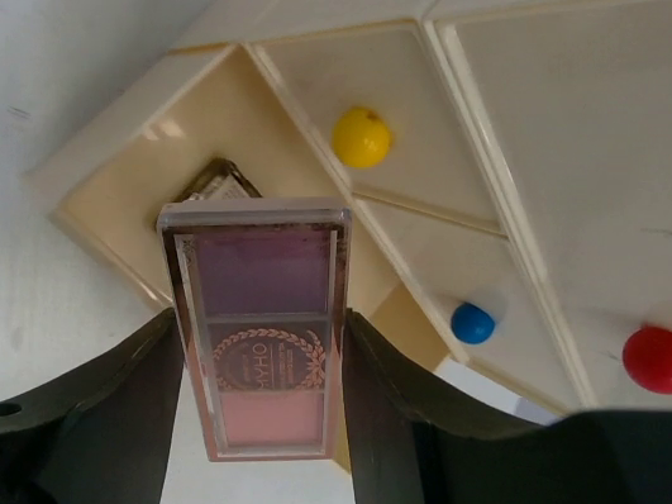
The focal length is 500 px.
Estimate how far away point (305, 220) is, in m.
0.118
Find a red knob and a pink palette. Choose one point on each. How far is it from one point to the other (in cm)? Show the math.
Red knob: pixel (656, 353), depth ~ 14.0 cm
Pink palette: pixel (256, 265), depth ~ 12.5 cm
Gap across the image ~ 11.6 cm
Depth gap = 14.0 - 12.5 = 1.5 cm
Straight-line distance = sqrt(gap across the image**2 + depth gap**2) = sqrt(11.6**2 + 1.5**2) = 11.7 cm
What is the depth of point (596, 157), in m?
0.108
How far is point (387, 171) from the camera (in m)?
0.179
